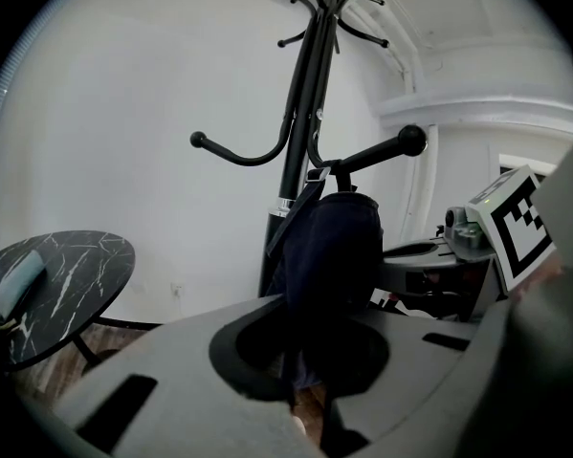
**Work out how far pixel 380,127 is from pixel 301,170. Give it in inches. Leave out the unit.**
65.9

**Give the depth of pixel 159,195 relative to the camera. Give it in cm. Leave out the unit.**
56.4

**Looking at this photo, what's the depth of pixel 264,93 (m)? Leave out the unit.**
0.626

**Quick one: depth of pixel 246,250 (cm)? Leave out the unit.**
84.4

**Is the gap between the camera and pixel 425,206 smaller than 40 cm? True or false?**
False

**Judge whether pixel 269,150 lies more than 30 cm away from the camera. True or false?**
True

